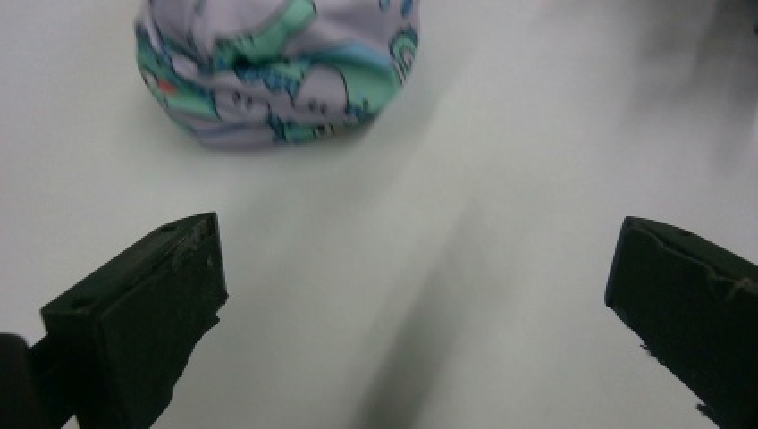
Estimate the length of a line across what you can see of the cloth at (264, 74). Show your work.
Physical size ≈ 10.9 cm
Edge pixels: (142, 74), (408, 74)
Apparent size = 408 - 142 = 266 px
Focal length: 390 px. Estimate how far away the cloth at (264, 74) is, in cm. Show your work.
Depth = focal length · physical size / apparent size = 390 · 10.9 / 266 = 16.0 cm
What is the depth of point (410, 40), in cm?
17.9
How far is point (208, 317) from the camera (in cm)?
8.2
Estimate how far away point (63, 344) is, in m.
0.054
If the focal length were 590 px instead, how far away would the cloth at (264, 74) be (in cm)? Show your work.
Depth = focal length · physical size / apparent size = 590 · 10.9 / 266 = 24.2 cm
